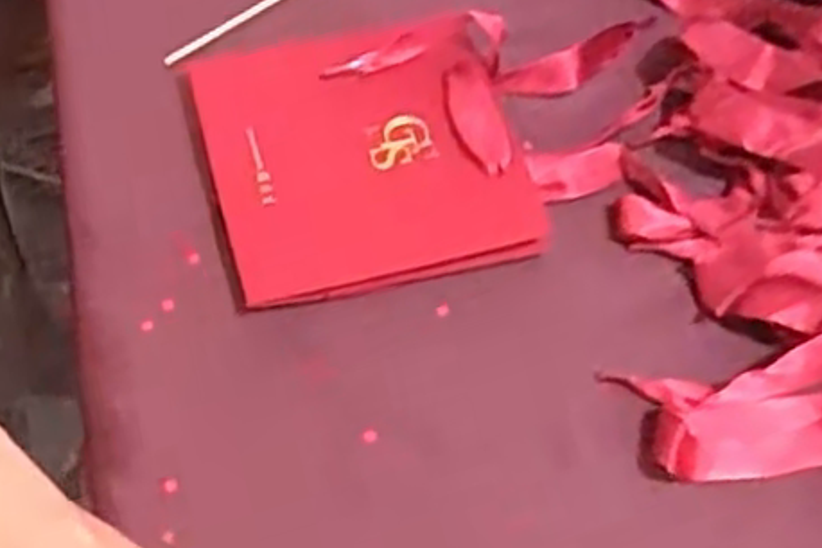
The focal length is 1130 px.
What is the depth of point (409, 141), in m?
0.519
